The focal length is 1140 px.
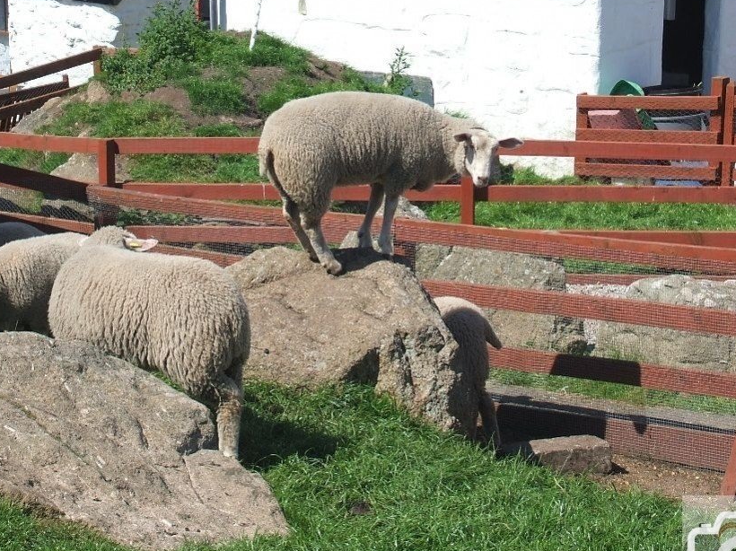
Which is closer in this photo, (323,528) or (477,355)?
(323,528)

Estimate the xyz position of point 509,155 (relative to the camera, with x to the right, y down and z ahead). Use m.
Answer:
(1.84, -1.56, 14.94)

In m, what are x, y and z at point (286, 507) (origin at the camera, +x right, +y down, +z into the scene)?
(-0.38, 1.10, 5.41)

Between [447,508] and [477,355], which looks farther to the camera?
[477,355]

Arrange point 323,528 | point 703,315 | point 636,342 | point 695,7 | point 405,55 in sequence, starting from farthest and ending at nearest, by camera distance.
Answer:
1. point 695,7
2. point 405,55
3. point 636,342
4. point 703,315
5. point 323,528

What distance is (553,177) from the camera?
1520 cm

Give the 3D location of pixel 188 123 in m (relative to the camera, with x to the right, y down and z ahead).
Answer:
(-2.28, -1.94, 14.54)

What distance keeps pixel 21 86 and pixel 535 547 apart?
16.5 meters

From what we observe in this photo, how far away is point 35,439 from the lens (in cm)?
521

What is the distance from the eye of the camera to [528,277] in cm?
877

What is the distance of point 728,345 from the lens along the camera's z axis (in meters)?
8.45

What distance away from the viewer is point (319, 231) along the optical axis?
24.1ft

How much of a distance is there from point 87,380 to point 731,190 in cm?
671

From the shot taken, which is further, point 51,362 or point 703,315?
point 703,315

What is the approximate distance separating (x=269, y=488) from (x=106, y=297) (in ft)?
4.89

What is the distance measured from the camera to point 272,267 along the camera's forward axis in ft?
25.1

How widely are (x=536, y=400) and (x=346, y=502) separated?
2630mm

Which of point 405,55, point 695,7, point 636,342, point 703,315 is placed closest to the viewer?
point 703,315

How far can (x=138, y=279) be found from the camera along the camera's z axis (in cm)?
613

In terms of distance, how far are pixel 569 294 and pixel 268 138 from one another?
225 centimetres

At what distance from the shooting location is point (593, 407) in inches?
308

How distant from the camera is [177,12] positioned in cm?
1837

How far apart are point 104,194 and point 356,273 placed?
9.47 ft
